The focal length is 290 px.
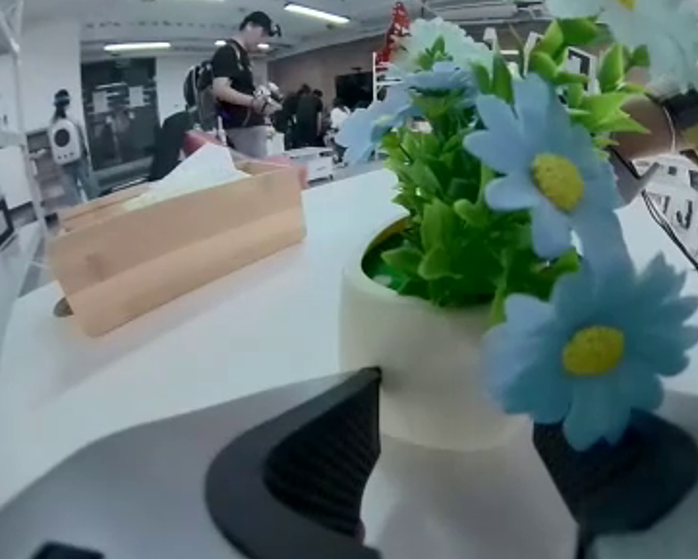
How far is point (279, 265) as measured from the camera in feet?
0.953

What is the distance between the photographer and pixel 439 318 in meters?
0.086

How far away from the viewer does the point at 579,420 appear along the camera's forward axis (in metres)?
0.045

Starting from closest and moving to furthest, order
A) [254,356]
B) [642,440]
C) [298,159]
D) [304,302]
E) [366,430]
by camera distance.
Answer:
[642,440], [366,430], [254,356], [304,302], [298,159]

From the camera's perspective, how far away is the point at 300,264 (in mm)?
289

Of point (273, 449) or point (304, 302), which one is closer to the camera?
point (273, 449)

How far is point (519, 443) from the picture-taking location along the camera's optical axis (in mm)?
122

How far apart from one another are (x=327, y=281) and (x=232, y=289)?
0.270ft

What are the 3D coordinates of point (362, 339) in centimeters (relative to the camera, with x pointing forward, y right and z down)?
(10.7, 0.4, 2.1)

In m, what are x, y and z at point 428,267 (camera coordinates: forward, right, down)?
(0.078, 0.021, -0.003)

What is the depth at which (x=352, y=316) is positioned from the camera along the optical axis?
10.8cm

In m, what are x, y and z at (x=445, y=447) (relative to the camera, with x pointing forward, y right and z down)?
(0.119, 0.038, 0.076)

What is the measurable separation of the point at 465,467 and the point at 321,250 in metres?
0.238

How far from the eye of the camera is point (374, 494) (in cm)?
11.4

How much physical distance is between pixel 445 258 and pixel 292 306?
0.570 ft

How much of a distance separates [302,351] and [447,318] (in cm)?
12.8

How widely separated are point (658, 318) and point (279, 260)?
294 mm

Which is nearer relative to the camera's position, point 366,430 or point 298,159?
point 366,430

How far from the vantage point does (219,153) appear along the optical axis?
32.4cm

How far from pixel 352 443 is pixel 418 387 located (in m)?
0.029

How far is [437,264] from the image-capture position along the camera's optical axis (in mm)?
78

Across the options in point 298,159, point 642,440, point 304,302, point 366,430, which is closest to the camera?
point 642,440

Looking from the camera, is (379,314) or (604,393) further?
(379,314)
